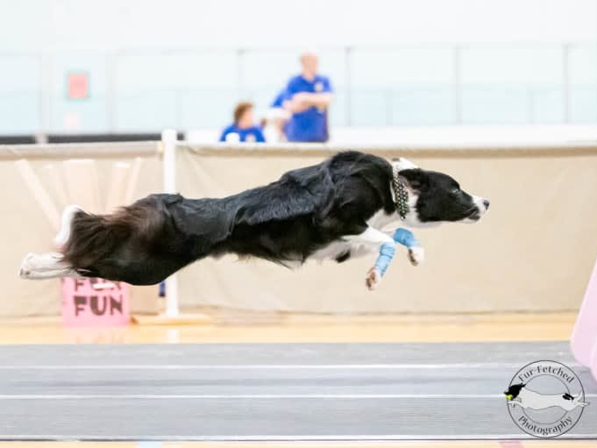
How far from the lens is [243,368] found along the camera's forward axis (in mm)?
10502

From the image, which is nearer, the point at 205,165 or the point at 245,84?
the point at 205,165

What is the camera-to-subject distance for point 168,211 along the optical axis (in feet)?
28.9

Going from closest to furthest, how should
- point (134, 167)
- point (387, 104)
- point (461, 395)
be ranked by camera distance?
point (461, 395) → point (134, 167) → point (387, 104)

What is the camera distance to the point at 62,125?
2325cm

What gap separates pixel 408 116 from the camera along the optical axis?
22525 mm

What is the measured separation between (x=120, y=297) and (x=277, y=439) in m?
7.75

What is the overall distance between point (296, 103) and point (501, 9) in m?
10.2

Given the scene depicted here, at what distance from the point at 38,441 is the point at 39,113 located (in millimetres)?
16350

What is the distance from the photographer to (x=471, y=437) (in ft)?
23.8

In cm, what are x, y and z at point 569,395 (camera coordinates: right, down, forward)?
(116, 73, 810)

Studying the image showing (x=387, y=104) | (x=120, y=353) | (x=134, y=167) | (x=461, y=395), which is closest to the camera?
(x=461, y=395)

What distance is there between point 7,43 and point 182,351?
14.9 meters

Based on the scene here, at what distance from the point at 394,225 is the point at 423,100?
37.2 ft

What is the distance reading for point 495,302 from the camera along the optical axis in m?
15.3

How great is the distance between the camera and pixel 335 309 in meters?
15.3

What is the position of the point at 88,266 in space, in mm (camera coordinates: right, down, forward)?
(-987, 198, 8958)

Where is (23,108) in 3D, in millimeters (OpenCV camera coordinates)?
(-3409, -1433, 23564)

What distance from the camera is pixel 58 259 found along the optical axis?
9099mm

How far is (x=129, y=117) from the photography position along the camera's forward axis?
23.2 m

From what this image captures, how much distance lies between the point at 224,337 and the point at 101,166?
2.55 m

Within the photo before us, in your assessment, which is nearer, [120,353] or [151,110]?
[120,353]
